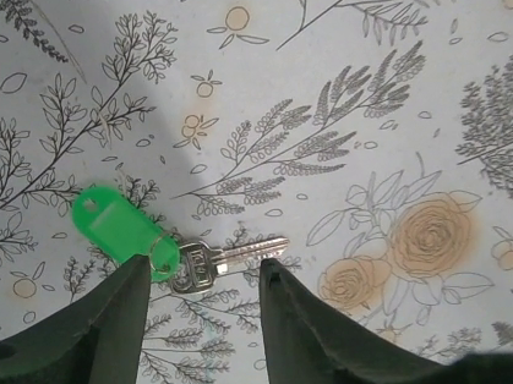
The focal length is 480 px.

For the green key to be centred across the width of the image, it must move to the right.
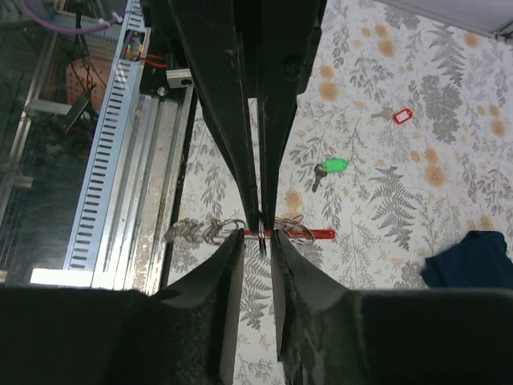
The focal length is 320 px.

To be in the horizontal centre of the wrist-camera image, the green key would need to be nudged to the left.
